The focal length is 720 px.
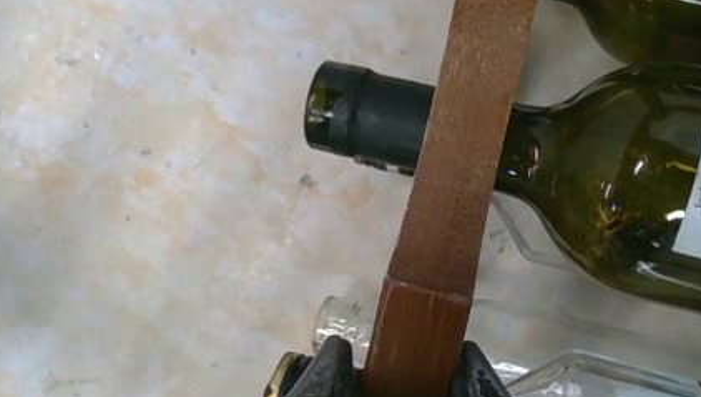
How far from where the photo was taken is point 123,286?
0.395 metres

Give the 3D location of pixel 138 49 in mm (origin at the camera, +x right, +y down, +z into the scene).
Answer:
(-108, -77, 392)

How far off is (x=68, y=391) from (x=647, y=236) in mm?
328

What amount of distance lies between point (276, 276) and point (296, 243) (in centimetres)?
2.1

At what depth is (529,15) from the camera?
0.131 m

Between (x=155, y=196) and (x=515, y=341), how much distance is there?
0.205 metres

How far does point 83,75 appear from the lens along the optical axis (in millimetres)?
395

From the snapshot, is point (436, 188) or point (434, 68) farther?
point (434, 68)

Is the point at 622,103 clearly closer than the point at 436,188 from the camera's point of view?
No

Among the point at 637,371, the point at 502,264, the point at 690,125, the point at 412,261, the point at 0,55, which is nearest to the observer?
the point at 412,261

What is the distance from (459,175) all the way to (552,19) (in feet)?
0.749

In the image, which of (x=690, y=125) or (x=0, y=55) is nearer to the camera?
(x=690, y=125)

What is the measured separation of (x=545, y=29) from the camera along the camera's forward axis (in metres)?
0.336

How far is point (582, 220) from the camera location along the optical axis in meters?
0.205

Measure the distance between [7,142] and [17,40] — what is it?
0.053 m

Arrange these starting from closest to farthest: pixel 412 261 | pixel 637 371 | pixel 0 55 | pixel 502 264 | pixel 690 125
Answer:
pixel 412 261, pixel 690 125, pixel 637 371, pixel 502 264, pixel 0 55

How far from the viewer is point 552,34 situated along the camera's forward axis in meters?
0.336

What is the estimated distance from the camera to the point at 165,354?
39.3cm

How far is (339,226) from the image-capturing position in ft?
1.251

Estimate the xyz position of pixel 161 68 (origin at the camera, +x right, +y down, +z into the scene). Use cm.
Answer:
(-9.6, -6.6, 39.0)

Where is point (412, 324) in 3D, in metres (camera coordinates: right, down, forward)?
(0.011, 0.021, 0.118)

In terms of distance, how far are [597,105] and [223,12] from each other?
23.8cm

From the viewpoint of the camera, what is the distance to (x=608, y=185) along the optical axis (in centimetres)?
19.5
